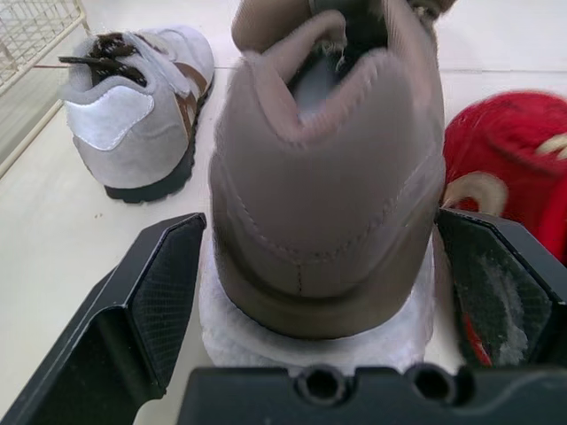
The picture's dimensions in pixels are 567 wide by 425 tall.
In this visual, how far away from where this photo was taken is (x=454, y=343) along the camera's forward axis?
4.98 inches

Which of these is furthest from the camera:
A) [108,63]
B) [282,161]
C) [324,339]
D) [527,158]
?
[108,63]

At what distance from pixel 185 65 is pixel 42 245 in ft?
0.459

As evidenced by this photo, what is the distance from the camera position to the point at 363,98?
0.060 metres

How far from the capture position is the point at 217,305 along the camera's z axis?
96mm

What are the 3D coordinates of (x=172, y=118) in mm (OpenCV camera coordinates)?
(-62, -51, 191)

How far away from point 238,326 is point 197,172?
12.7cm

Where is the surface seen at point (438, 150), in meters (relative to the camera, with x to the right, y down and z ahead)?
(0.037, -0.015, 0.083)

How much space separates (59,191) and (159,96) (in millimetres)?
80

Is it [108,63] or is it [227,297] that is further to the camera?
[108,63]

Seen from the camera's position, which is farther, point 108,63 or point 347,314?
point 108,63

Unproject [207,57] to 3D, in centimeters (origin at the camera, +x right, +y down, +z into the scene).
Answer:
(-5.7, -11.5, 25.8)

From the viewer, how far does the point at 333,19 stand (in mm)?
93

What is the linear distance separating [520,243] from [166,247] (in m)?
0.076

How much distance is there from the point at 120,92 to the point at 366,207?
0.489 ft

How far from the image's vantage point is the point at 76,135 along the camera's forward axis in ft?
0.557

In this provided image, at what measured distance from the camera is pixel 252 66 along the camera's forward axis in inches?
2.74

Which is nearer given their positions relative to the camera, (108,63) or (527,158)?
(527,158)

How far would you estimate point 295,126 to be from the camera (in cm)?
6.2

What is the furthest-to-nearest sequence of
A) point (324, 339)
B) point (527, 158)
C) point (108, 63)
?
point (108, 63)
point (527, 158)
point (324, 339)

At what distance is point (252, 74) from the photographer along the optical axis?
68mm

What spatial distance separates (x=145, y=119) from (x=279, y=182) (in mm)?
142

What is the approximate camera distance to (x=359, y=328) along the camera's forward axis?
0.083 m
